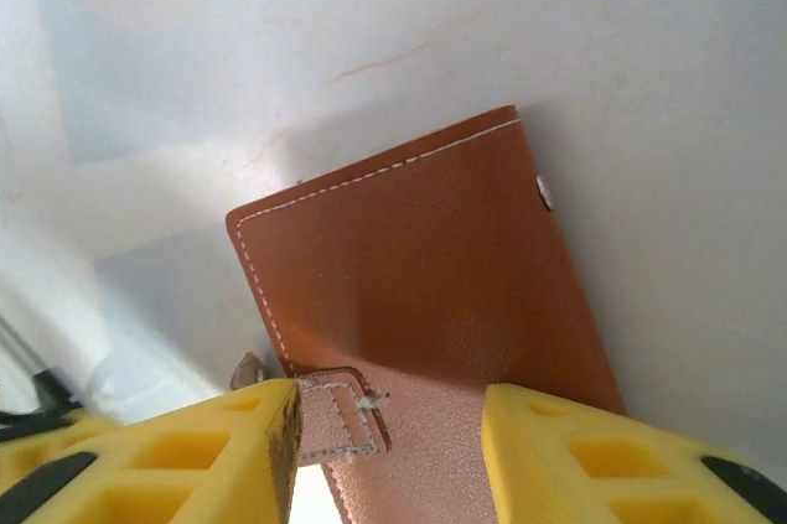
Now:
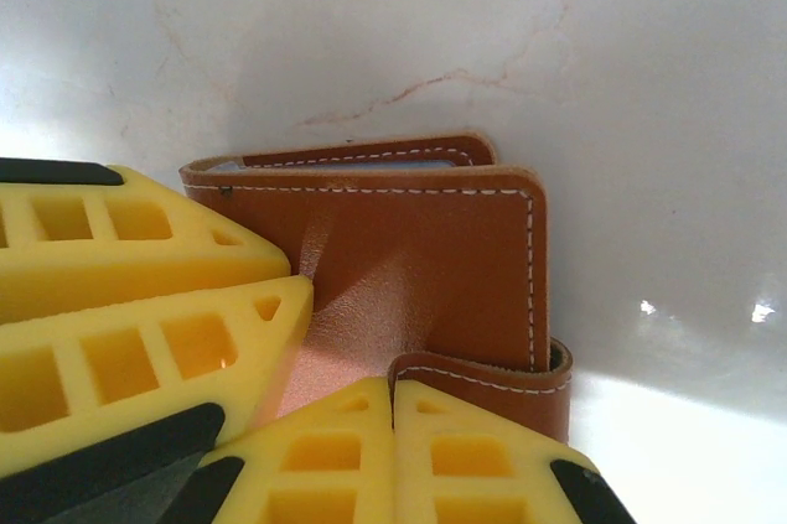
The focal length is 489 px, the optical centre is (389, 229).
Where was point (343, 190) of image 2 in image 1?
moved
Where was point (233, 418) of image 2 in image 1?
moved
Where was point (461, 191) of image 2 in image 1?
moved
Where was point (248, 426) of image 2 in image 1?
moved
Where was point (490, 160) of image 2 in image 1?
moved
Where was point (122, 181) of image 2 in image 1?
moved
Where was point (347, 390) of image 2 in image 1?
moved
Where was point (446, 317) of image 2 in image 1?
moved
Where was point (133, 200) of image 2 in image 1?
moved
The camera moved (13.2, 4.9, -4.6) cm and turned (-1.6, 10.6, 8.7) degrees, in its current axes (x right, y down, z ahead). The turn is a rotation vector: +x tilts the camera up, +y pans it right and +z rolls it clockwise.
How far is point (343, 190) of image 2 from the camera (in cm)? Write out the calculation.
Match in image 1: it moved, so can't triangulate
Estimated depth ~ 8.8 cm
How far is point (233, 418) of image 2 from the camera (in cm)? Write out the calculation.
Match in image 1: it moved, so can't triangulate
Estimated depth ~ 6.8 cm
